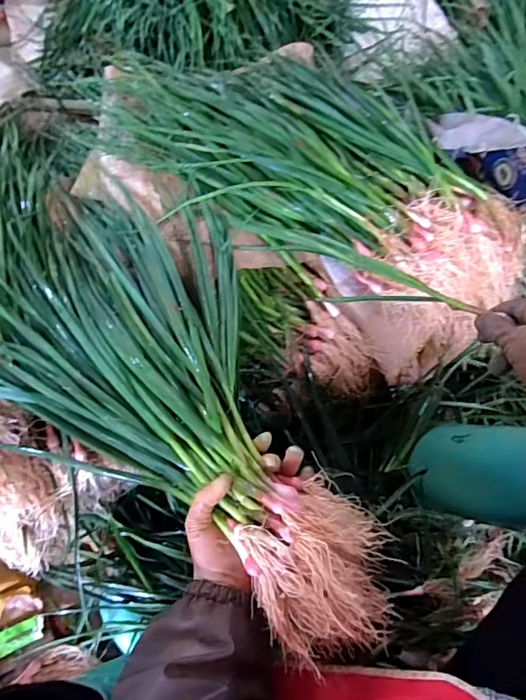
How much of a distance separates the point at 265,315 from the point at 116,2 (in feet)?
3.264

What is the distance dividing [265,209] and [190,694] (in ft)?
1.745

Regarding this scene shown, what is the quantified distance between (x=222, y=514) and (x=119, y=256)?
17.09 inches

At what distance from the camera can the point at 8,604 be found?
642 mm

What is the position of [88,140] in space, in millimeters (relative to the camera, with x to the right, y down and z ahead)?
(-290, -348, 800)

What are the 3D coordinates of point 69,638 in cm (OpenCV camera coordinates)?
(-26.7, 40.0, 64.1)

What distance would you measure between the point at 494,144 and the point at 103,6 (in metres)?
1.054

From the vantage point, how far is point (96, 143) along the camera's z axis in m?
0.782

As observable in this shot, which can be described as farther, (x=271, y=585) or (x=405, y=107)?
(x=405, y=107)

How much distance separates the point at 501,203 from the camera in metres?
0.681

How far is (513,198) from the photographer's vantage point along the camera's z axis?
67.2 centimetres

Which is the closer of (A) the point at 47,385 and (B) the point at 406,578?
(A) the point at 47,385

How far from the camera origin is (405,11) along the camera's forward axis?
1.189 meters

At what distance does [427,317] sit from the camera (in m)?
0.626

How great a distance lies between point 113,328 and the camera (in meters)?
0.560

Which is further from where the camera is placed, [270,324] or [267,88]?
[267,88]

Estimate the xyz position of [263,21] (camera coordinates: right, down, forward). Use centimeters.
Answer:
(0.1, -74.0, 108.4)

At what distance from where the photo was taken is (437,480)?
61.0 centimetres

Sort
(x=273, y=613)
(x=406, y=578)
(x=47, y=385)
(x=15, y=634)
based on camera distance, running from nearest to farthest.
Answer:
(x=273, y=613) < (x=47, y=385) < (x=406, y=578) < (x=15, y=634)

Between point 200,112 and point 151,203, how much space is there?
0.142 metres

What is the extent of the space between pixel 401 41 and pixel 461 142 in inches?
22.24

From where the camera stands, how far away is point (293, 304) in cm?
64.8

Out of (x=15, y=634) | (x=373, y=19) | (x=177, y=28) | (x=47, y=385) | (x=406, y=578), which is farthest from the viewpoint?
(x=373, y=19)
